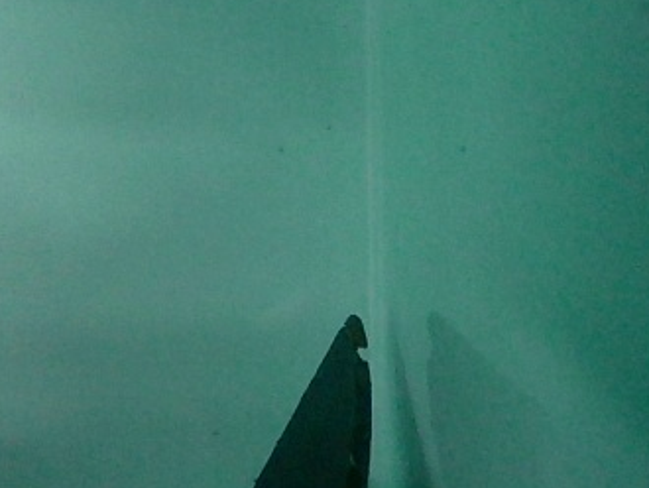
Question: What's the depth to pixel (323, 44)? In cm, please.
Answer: 11.0 centimeters

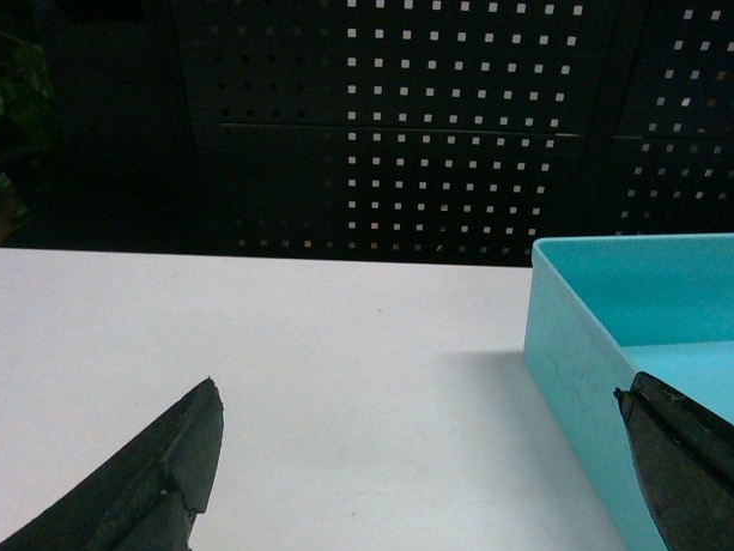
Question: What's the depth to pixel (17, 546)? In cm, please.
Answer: 6.1 centimeters

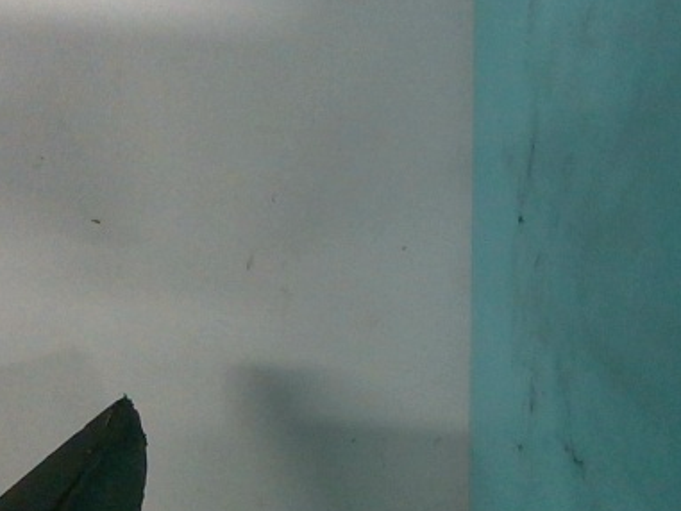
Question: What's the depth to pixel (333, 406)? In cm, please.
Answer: 12.2 centimeters

